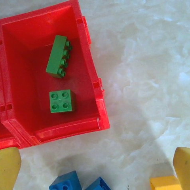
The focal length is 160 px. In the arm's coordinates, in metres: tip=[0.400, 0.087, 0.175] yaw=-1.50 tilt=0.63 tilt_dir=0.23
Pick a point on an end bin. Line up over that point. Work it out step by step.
End bin: at (93, 85)
Where the gripper would land: (107, 134)
Gap right in the image ≈ -0.013 m
Gap up in the image ≈ 0.064 m
Image right, in the arm's axes = (cos(yaw), sin(yaw)) = (cos(-1.50), sin(-1.50)) = (0.071, -0.997)
Image up, in the arm's axes = (-sin(yaw), cos(yaw)) = (0.997, 0.071)
Move = gap right × image right + gap up × image up = -0.013 × (0.071, -0.997) + 0.064 × (0.997, 0.071) = (0.063, 0.018) m
New position = tip + move = (0.400, 0.087) + (0.063, 0.018) = (0.463, 0.105) m
Distance to move = √(0.063² + 0.018²) = 0.066 m
Lined up already (within 0.02 m)? 0.066 ≥ 0.02, so no
